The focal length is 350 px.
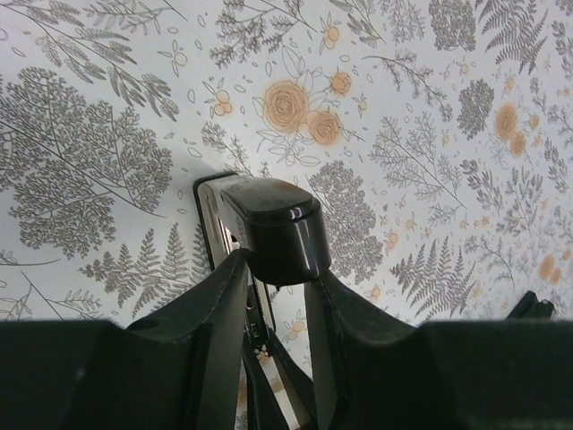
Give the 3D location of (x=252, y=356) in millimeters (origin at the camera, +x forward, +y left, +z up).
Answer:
(261, 20, -102)

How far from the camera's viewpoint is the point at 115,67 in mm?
218

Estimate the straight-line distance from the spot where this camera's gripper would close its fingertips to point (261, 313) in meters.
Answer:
0.142

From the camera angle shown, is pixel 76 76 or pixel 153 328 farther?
pixel 76 76

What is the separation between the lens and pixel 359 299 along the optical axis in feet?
0.304

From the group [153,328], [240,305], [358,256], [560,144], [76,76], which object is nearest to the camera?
[153,328]

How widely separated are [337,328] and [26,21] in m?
0.236

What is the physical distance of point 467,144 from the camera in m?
0.383

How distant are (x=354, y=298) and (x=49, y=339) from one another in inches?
2.92

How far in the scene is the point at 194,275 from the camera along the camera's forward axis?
0.273 metres

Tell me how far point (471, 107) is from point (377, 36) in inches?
5.73

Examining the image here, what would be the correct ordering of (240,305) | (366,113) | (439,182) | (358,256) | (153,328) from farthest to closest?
(439,182) → (358,256) → (366,113) → (240,305) → (153,328)

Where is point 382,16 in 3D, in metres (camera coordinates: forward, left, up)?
(0.297, -0.088, 0.172)

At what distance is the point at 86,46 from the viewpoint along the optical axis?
209 millimetres

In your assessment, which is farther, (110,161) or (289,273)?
(110,161)

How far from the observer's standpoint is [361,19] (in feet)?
0.945

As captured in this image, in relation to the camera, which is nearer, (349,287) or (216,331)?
(216,331)

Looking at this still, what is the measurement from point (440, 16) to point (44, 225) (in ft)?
1.222

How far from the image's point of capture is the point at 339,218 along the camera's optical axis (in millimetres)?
325

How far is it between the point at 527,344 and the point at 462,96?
39.5 cm

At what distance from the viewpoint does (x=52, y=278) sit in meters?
0.229

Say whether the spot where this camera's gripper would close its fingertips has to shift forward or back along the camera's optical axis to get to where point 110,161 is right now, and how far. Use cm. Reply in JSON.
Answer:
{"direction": "forward", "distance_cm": 7.9}

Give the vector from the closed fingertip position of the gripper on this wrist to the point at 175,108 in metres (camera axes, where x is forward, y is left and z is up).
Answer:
(0.090, 0.070, 0.093)

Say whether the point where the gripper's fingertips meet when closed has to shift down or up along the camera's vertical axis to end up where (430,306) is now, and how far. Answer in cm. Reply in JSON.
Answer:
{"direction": "down", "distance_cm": 8.7}

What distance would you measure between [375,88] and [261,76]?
11.0cm

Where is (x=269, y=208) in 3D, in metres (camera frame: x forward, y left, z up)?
(0.119, 0.003, 0.003)

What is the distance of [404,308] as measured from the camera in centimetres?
39.6
